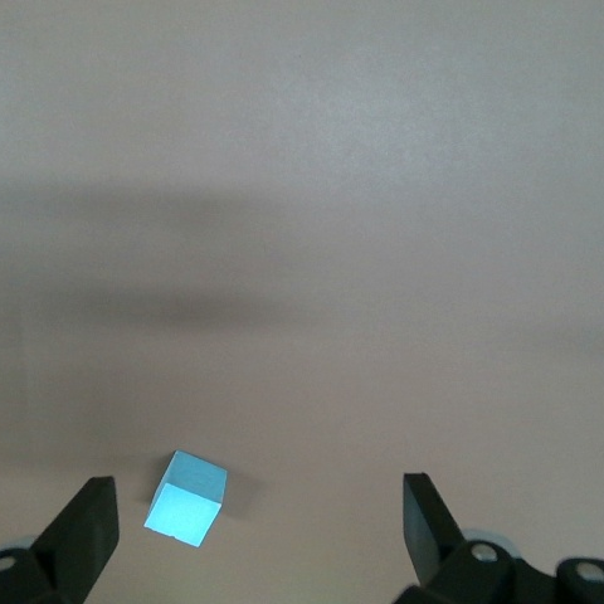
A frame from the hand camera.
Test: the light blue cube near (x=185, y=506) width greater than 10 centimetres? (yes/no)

no

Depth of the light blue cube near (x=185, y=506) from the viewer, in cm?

about 48.5 centimetres

